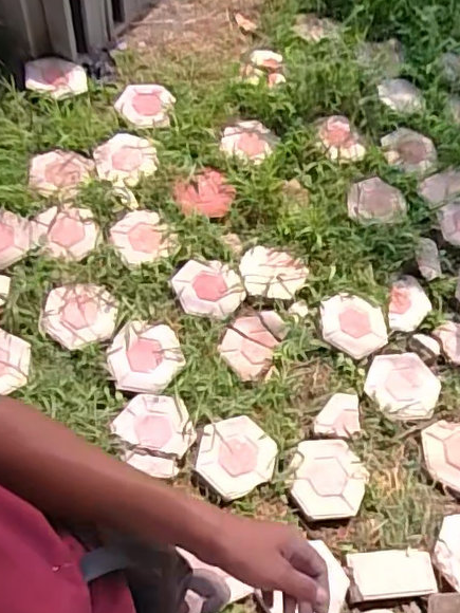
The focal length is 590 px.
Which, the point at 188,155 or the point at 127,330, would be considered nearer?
the point at 127,330

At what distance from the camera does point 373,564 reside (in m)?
1.43

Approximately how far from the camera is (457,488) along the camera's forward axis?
1.50 metres

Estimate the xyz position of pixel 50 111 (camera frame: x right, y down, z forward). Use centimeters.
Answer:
(-55.9, -60.4, 187.9)

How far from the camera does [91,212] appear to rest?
1.78m

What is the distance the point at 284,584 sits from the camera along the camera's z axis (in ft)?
1.64

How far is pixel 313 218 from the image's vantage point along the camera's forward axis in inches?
72.02

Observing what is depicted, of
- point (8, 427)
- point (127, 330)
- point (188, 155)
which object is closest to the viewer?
point (8, 427)

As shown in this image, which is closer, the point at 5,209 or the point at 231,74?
the point at 5,209

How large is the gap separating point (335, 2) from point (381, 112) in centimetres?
53.5

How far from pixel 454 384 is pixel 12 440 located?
1.45m

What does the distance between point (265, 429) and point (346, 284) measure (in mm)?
511

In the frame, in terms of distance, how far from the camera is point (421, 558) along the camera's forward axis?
1.42m

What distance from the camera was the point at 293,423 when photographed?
159.3 cm

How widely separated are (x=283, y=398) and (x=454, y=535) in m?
0.55

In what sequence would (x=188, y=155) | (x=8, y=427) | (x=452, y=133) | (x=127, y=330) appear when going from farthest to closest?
(x=452, y=133) → (x=188, y=155) → (x=127, y=330) → (x=8, y=427)

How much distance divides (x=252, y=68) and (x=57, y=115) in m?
0.69

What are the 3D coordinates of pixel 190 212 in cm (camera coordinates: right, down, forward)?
(-11.9, -28.2, 182.0)

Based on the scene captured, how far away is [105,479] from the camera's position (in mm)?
488

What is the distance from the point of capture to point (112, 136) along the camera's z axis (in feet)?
6.26

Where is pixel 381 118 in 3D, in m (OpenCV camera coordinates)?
(0.517, -0.637, 2.044)

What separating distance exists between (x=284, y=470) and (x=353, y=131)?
1.18 meters

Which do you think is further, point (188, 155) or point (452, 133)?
point (452, 133)
